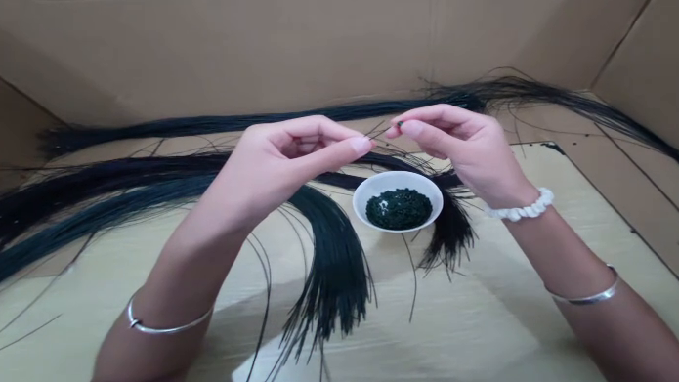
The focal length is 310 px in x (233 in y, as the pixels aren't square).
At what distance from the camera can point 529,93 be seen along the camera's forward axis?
1.797 feet

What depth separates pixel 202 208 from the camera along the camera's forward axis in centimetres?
20.9

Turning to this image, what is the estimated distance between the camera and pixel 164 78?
55.8 cm

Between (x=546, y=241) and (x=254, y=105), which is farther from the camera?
(x=254, y=105)

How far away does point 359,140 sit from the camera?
0.20 m

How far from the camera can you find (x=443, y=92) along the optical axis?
1.829 ft

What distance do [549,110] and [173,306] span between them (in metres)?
0.66

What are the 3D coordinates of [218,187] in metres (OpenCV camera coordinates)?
(-0.072, -0.005, 0.206)

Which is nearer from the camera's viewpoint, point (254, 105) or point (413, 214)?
point (413, 214)

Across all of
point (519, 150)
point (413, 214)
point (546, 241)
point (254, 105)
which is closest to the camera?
point (546, 241)

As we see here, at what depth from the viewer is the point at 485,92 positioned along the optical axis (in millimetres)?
531

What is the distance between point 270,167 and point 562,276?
254mm

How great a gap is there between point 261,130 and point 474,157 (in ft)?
0.50

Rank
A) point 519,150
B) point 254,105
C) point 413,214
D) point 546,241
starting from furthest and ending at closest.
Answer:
point 254,105 > point 519,150 > point 413,214 > point 546,241

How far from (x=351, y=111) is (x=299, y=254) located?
375 millimetres

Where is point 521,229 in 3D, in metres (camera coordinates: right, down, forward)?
(0.152, 0.044, 0.252)

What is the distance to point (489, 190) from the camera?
23.0cm

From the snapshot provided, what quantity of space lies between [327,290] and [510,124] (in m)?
0.47

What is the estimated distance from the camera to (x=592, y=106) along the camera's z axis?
514mm

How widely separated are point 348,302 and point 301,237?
0.388 feet

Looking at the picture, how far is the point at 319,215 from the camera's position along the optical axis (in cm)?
46.8

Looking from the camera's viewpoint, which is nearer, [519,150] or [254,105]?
[519,150]

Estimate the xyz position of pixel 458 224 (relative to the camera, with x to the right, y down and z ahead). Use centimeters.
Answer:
(16.2, 6.0, 42.0)
